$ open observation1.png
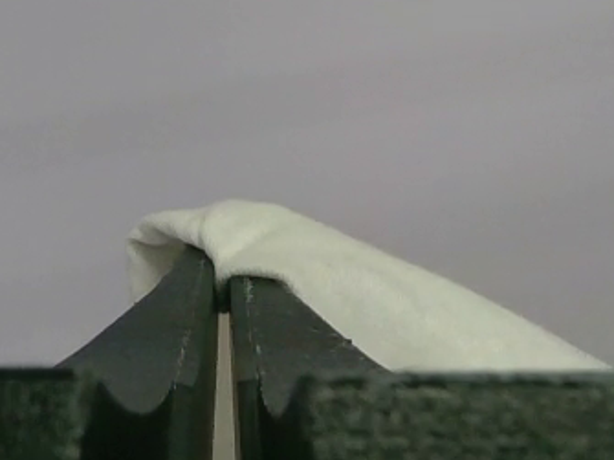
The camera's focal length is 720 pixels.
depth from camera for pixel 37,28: about 56.3 cm
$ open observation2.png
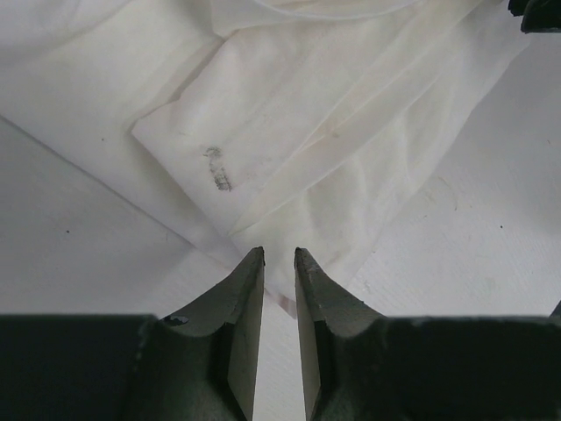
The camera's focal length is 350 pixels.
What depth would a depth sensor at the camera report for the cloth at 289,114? about 14.6 cm
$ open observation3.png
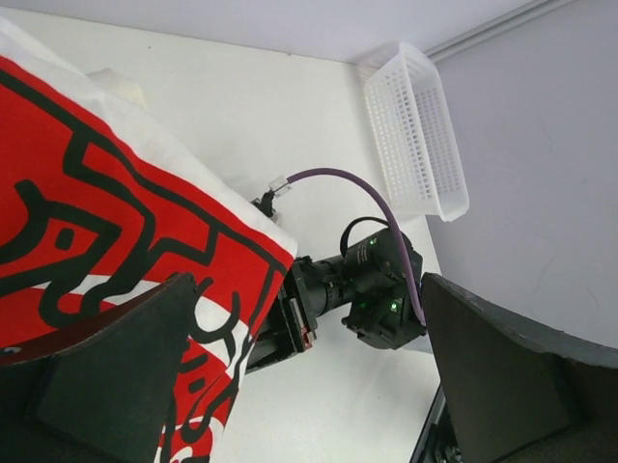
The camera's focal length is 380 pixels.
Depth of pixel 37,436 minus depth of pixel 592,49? about -67.8 cm
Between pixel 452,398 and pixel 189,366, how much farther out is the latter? about 9.6 cm
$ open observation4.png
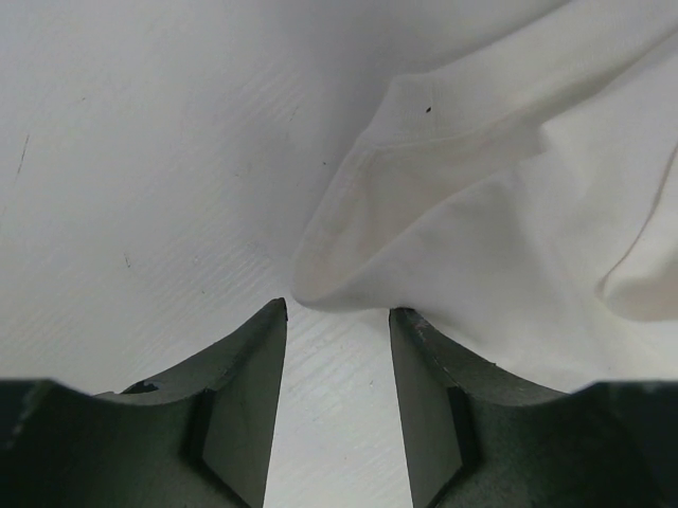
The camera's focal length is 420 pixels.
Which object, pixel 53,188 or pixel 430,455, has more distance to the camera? pixel 53,188
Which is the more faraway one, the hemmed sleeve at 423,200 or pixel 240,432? the hemmed sleeve at 423,200
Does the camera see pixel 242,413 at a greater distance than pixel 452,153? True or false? false
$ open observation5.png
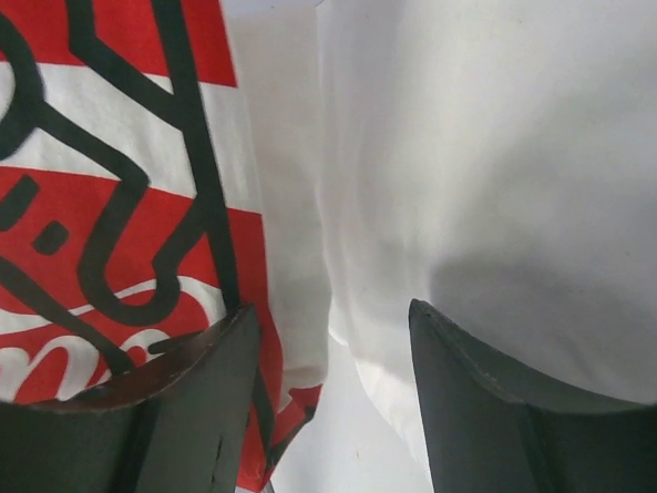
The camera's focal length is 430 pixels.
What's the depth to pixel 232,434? about 10.9 cm
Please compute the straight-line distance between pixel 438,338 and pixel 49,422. about 8.5 cm
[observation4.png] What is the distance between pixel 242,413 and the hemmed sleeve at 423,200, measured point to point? about 10.1 cm
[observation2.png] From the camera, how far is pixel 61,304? about 15.5 cm
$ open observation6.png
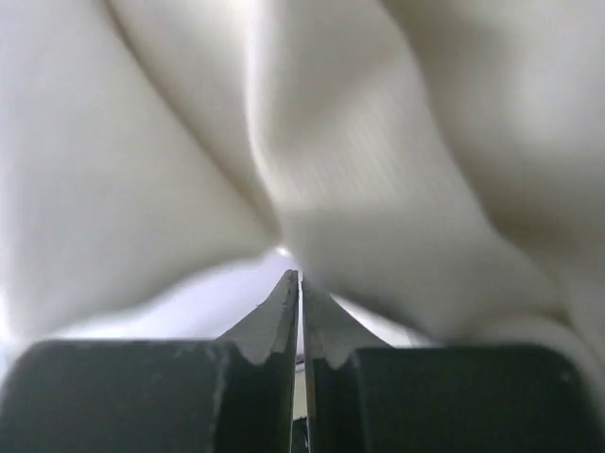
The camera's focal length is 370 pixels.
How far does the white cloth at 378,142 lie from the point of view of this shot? about 10.3 cm
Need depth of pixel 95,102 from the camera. about 13.4 cm
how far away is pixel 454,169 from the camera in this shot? about 9.8 cm
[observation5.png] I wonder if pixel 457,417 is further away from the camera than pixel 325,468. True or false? false
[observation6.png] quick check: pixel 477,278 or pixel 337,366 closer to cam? pixel 337,366
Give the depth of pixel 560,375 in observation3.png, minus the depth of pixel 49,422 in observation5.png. 2.3 cm
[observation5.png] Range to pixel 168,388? about 7.3 cm
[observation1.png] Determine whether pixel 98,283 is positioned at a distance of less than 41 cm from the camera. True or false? false
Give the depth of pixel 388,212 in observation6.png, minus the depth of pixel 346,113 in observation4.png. -4.7 cm
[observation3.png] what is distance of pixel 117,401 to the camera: about 9.2 cm
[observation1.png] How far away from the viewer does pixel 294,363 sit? about 8.1 cm
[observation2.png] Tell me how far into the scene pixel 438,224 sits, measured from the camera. about 25.0 cm
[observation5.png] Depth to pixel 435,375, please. about 10.9 cm
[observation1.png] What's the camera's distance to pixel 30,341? about 69.5 cm
